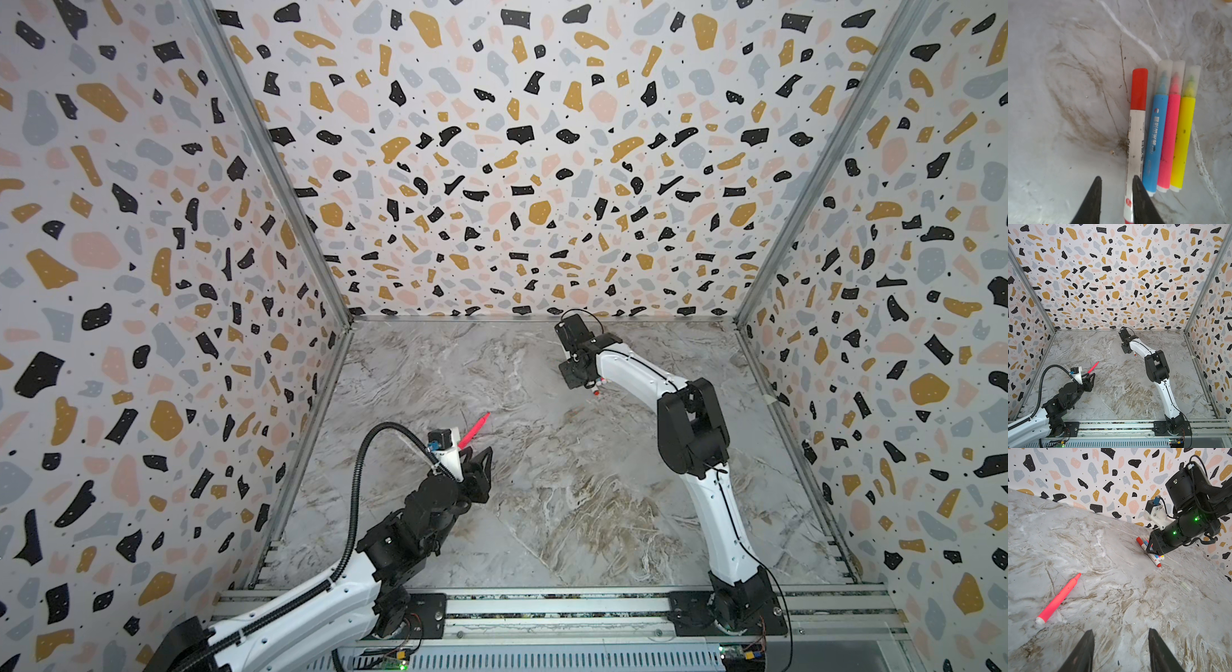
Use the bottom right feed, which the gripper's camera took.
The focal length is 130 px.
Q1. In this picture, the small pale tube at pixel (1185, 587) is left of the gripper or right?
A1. right

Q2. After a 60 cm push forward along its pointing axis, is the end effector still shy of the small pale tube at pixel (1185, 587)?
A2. no

